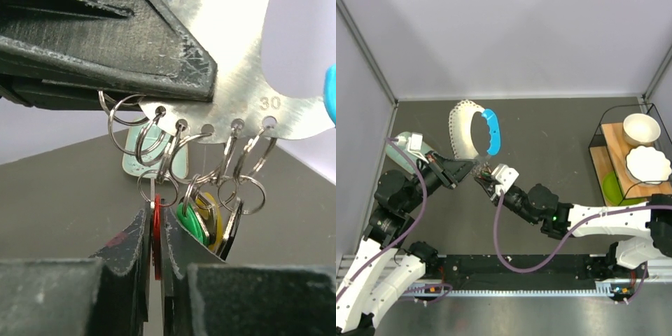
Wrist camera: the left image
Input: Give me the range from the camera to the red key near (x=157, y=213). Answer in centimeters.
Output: About 12.2 centimeters
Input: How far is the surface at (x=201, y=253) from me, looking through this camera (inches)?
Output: About 3.2 inches
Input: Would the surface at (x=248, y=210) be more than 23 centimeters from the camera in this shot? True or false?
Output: True
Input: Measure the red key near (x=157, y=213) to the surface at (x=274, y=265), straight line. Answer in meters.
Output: About 0.400 meters
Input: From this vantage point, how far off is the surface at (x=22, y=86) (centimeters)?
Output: About 10.6 centimeters
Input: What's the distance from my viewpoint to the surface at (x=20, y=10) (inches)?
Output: About 3.3 inches
